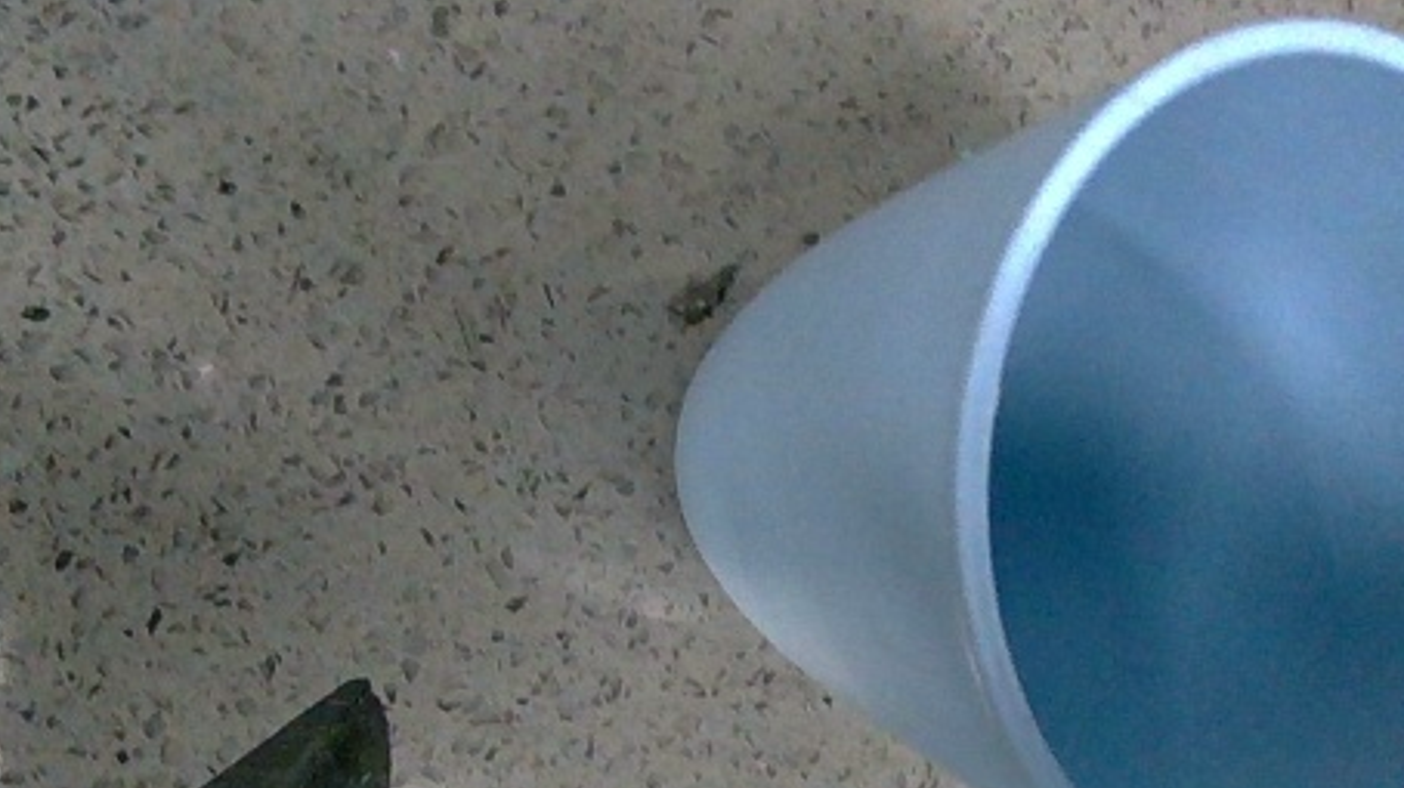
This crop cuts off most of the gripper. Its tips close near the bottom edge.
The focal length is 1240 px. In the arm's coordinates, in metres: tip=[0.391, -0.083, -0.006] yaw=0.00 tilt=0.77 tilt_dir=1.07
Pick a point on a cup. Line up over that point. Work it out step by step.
Cup: at (1185, 443)
Where the gripper would land: (888, 768)
Gap right in the image ≈ 0.067 m
Gap up in the image ≈ 0.040 m
Image right, in the arm's axes = (cos(yaw), sin(yaw)) = (cos(0.00), sin(0.00)) = (1.000, 0.000)
Image up, in the arm's axes = (-sin(yaw), cos(yaw)) = (0.000, 1.000)
Move = gap right · image right + gap up · image up = 0.067 · (1.000, 0.000) + 0.040 · (0.000, 1.000) = (0.067, 0.040) m
Goal = tip + move = (0.391, -0.083) + (0.067, 0.040) = (0.458, -0.043) m
Length of the move = √(0.067² + 0.040²) = 0.078 m
Already lined up (within 0.02 m)? 0.078 ≥ 0.02, so no
